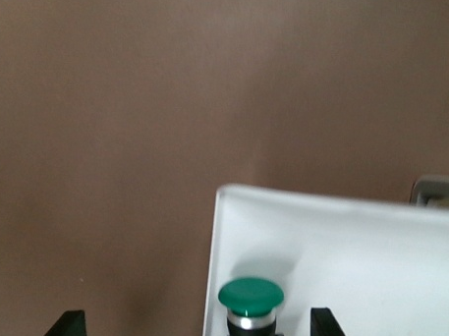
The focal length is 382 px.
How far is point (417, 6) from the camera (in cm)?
30.1
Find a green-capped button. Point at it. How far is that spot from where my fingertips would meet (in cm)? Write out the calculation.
Where the fingertips would meet: at (198, 314), depth ≈ 16.4 cm
Green-capped button: at (251, 297), depth ≈ 24.7 cm
Ahead = object depth - fingertip depth = 24.7 - 16.4 = 8.3 cm
Right of the fingertips ≈ 2.9 cm
Down from the fingertips ≈ 1.9 cm
Straight-line distance = √(ahead² + right² + down²) = √(8.3² + 2.9² + 1.9²) = 9.0 cm
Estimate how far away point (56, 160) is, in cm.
31.4
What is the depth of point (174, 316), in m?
0.33
